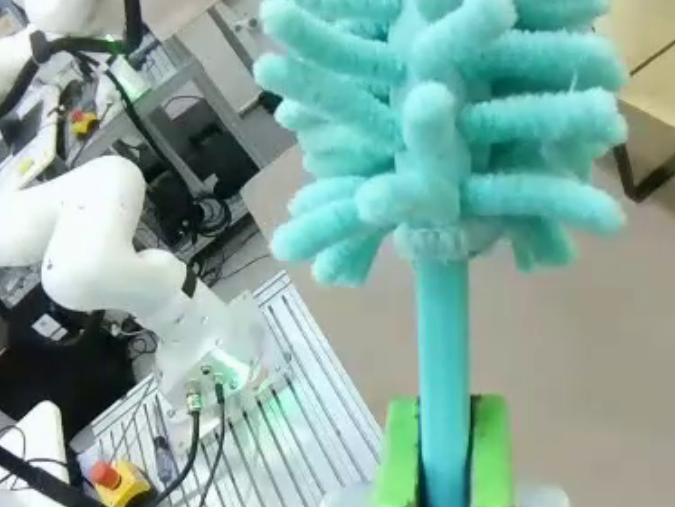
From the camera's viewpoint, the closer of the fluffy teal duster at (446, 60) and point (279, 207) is the fluffy teal duster at (446, 60).
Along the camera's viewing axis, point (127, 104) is 215.3 centimeters out.
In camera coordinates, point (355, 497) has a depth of 11.2 centimeters.
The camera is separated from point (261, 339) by 106.5 centimeters.
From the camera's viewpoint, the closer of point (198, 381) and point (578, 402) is point (578, 402).
